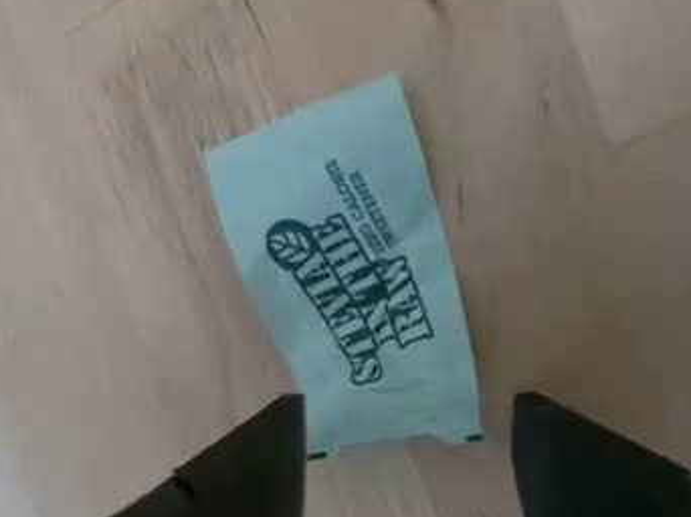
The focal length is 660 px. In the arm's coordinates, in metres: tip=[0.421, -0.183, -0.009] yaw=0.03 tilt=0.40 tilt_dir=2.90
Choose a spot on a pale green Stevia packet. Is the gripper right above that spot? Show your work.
Pale green Stevia packet: at (352, 295)
Spot straight below the gripper: (405, 418)
Offset right in the picture ~ -0.004 m
Offset up in the picture ~ 0.024 m
Picture right, in the arm's axes = (cos(yaw), sin(yaw)) = (cos(0.03), sin(0.03)) = (1.000, 0.030)
Picture up, in the arm's axes = (-sin(yaw), cos(yaw)) = (-0.030, 1.000)
Move = offset right * picture right + offset up * picture up = -0.004 * (1.000, 0.030) + 0.024 * (-0.030, 1.000) = (-0.005, 0.024) m
New position = tip + move = (0.421, -0.183) + (-0.005, 0.024) = (0.416, -0.159) m
Length of the move = sqrt((-0.005)**2 + 0.024**2) = 0.025 m
Lined up (within 0.02 m)? 0.025 >= 0.02, so no
